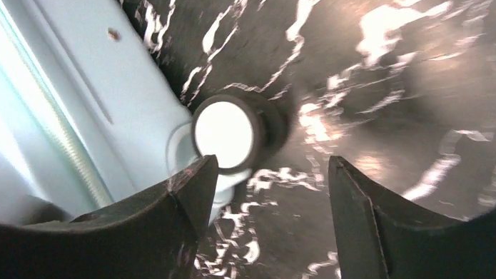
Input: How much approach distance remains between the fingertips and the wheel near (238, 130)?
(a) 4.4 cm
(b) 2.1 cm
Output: a
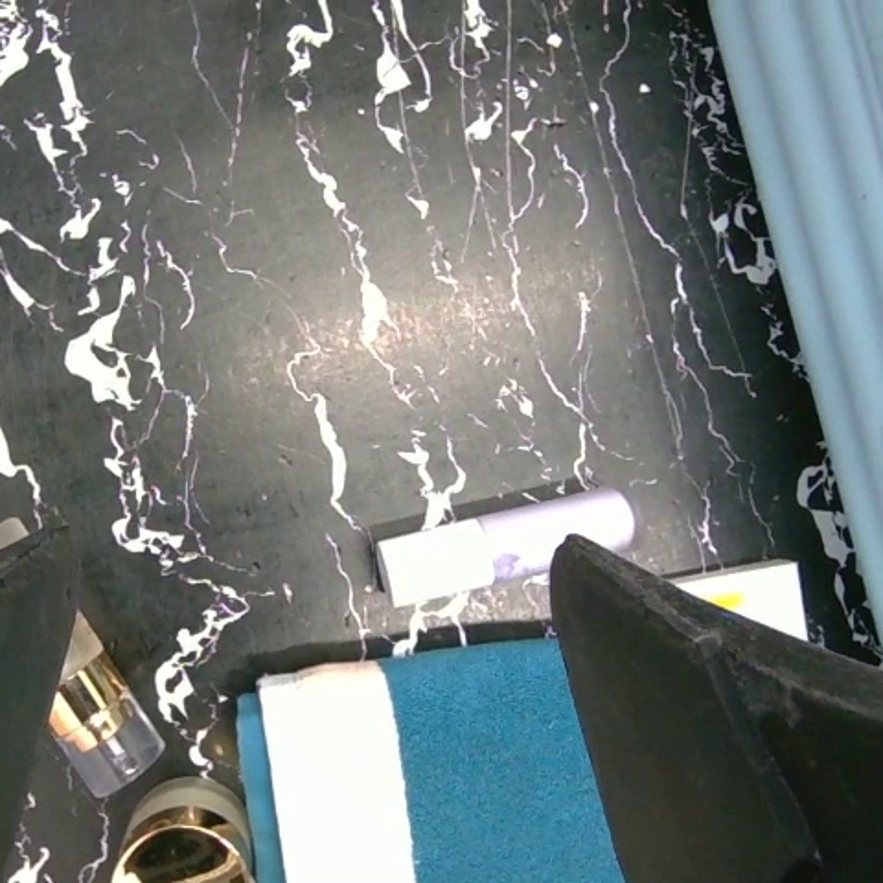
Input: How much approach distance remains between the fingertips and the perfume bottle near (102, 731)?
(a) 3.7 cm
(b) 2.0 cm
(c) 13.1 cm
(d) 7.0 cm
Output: a
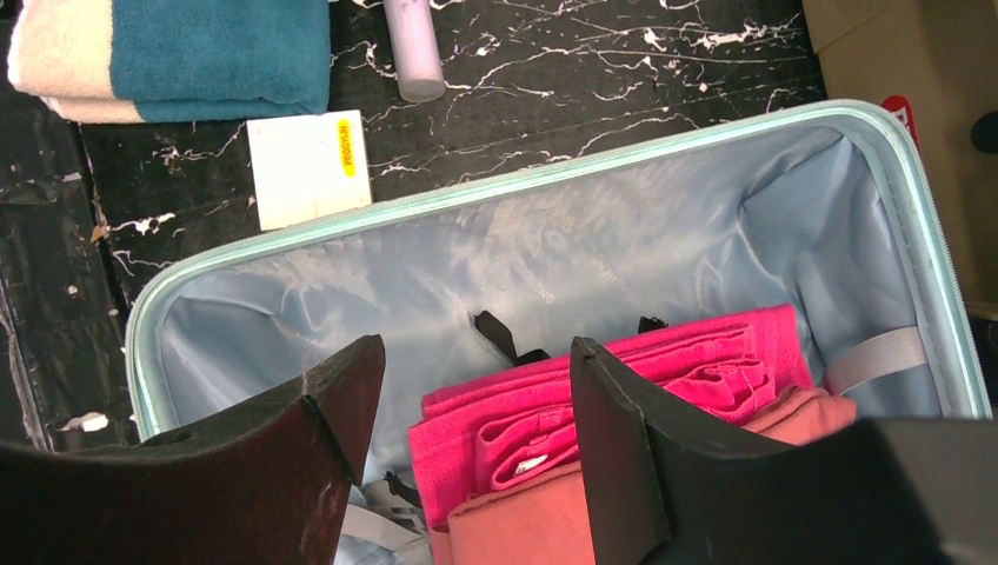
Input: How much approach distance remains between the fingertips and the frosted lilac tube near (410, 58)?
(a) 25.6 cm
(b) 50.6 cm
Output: a
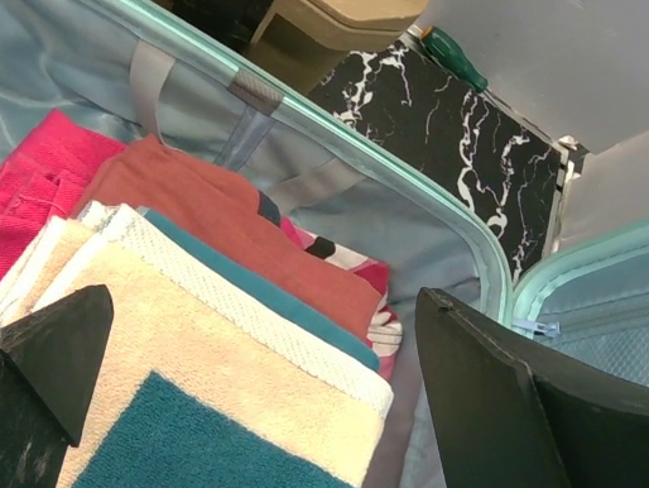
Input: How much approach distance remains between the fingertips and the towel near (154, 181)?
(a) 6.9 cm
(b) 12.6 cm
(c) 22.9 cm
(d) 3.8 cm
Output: b
